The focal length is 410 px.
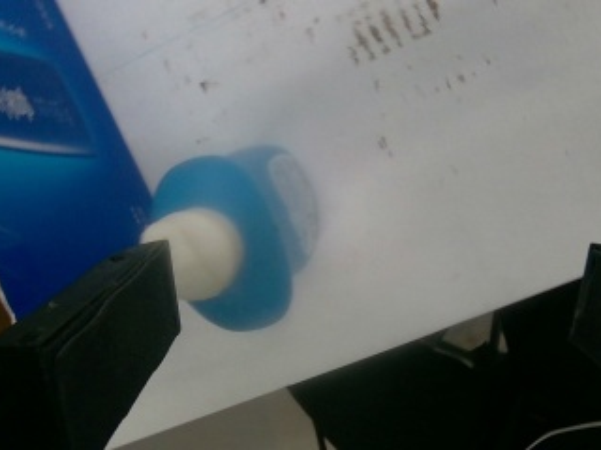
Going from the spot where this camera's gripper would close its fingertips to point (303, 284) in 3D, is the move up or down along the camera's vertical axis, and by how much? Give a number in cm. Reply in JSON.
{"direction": "down", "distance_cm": 4.2}

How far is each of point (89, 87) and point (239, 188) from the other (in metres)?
0.222

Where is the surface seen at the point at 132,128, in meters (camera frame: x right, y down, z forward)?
(-0.133, -0.077, 0.336)

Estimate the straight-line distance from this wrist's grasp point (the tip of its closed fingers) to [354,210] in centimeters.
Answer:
21.6

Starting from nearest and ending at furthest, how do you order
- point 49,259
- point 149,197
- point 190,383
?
point 49,259, point 149,197, point 190,383

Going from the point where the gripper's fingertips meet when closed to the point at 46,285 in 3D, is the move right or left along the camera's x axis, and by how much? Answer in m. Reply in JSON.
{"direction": "left", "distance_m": 0.145}

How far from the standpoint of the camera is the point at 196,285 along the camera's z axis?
5.83 inches

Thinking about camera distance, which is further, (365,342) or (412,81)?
(365,342)

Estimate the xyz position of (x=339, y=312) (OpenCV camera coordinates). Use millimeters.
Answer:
(33, 74, 344)

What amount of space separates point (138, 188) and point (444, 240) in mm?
247

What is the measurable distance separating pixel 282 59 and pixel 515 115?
182 millimetres

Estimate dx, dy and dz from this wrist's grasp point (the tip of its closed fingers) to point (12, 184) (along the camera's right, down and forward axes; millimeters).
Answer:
(-164, -28, 105)

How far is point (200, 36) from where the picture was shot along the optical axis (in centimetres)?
31.6

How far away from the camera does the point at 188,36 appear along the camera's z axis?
1.040 ft

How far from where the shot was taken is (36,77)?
0.878 ft

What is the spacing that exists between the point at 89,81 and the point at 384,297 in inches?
11.30

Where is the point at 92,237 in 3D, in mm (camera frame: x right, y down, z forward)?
(-126, 8, 259)

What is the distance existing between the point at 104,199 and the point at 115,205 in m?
0.010

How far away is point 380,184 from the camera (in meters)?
0.320

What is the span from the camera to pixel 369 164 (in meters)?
0.318

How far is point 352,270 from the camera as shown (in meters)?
0.336

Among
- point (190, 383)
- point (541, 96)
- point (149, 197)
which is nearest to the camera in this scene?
point (541, 96)

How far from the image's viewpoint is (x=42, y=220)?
226 millimetres

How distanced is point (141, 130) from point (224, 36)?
0.324 feet

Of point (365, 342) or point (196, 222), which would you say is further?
point (365, 342)

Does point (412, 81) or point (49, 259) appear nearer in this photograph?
point (49, 259)

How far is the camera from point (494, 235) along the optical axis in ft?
1.037
